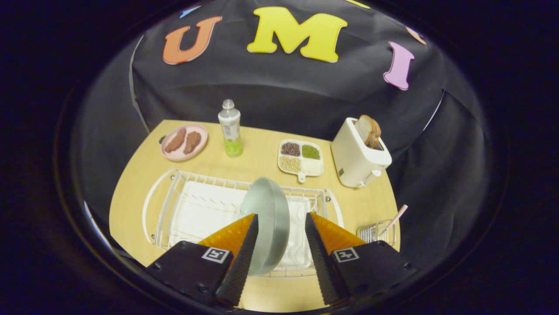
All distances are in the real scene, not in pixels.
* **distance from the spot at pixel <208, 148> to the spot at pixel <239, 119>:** 8.0 in
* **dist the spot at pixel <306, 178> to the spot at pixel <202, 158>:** 14.5 in
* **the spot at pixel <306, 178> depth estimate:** 18.0 in
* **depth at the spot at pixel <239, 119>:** 14.5 in
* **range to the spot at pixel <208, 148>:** 18.7 in
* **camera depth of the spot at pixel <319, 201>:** 15.0 in
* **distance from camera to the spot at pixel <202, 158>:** 17.1 in
